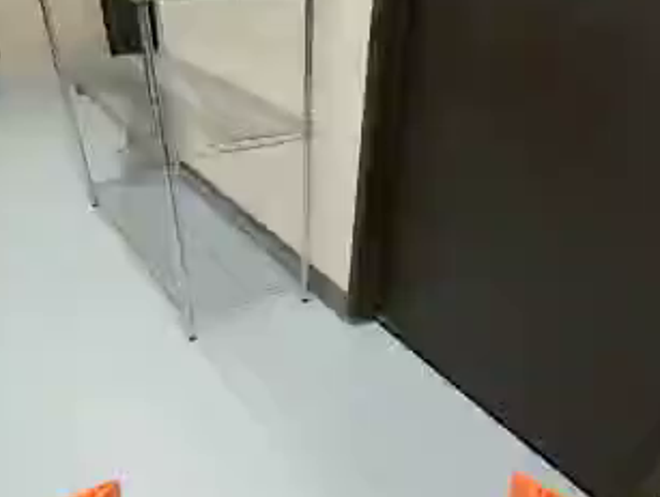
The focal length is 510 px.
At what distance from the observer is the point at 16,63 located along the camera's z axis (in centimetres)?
399.7

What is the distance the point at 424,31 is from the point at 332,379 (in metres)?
0.828

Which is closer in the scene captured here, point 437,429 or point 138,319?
point 437,429

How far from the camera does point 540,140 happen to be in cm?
102.8

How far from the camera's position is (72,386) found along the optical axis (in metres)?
1.295

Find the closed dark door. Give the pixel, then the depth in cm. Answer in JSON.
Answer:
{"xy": [628, 117], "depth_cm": 88.8}

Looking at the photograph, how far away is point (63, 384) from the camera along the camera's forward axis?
1.302 m

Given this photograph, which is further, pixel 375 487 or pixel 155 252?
pixel 155 252

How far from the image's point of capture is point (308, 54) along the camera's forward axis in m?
1.457

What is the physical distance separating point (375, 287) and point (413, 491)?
66.4 centimetres

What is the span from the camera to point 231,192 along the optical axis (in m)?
2.121

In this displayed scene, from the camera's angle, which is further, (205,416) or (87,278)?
(87,278)

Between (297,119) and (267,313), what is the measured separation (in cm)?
57.3

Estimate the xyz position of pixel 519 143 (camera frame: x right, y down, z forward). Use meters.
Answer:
(0.357, -0.189, 1.069)

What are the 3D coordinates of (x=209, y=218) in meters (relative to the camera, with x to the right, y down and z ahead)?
(-0.506, -0.115, 2.210)

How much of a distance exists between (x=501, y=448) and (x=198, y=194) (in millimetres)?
1711

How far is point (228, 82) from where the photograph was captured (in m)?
1.909

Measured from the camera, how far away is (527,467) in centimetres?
110.9
